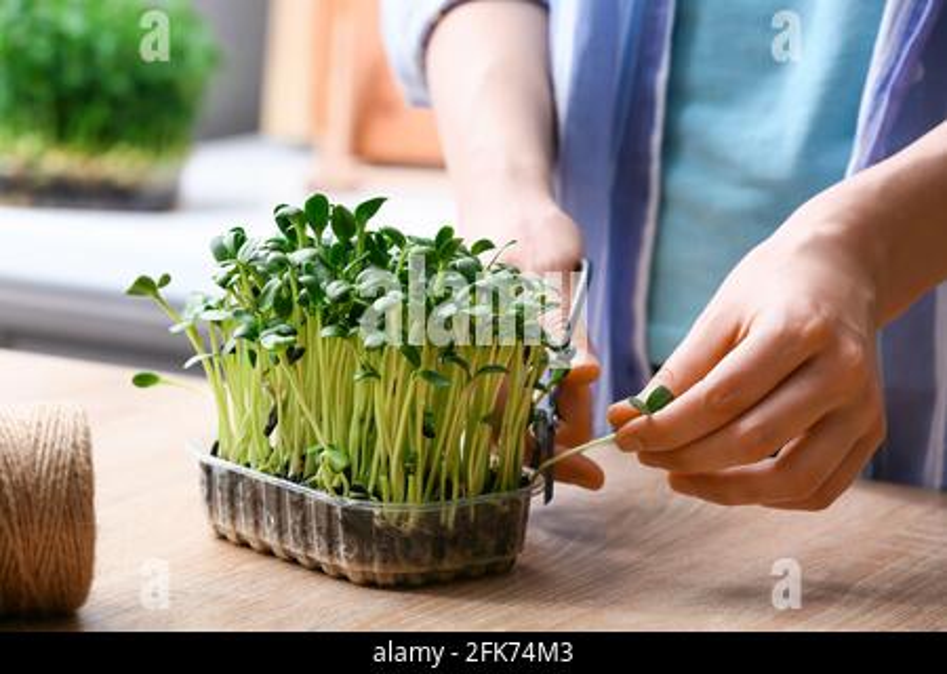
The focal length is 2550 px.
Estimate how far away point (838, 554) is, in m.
1.027
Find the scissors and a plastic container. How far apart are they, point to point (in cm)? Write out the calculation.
Scissors: pixel (550, 403), depth: about 102.2 cm
Plastic container: pixel (367, 529), depth: about 94.9 cm
Offset in the image plane: about 8.4 cm
Depth offset = 102.2 - 94.9 = 7.3 cm
Straight-line distance = sqrt(offset in the image plane^2 + depth offset^2) = sqrt(8.4^2 + 7.3^2) = 11.1 cm
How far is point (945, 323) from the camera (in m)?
1.196
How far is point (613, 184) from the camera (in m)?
1.239
